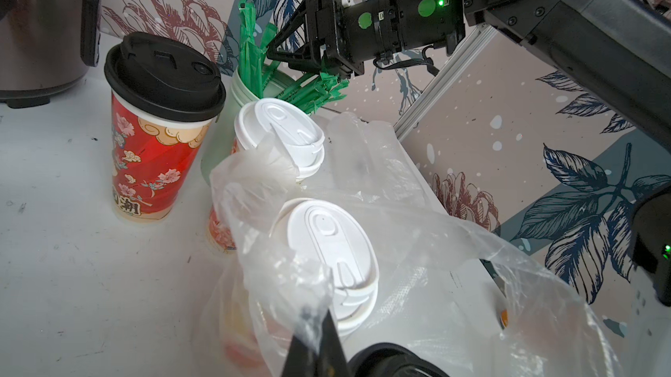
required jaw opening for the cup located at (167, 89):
0.079 m
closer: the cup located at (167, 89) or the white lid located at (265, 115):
the cup
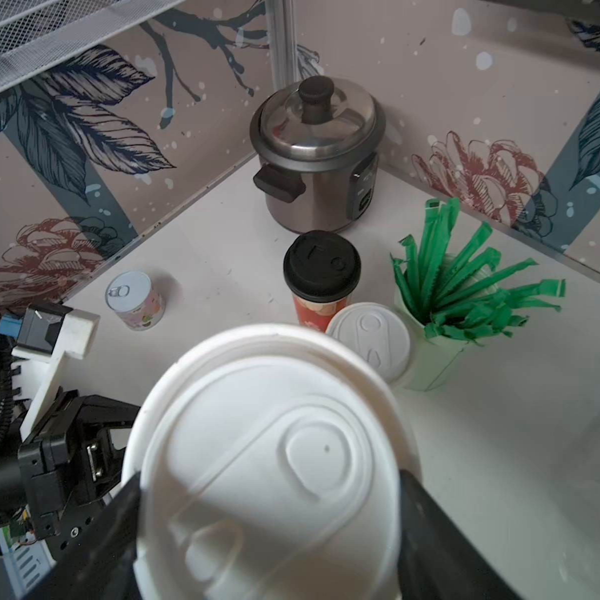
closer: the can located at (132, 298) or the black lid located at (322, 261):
the black lid
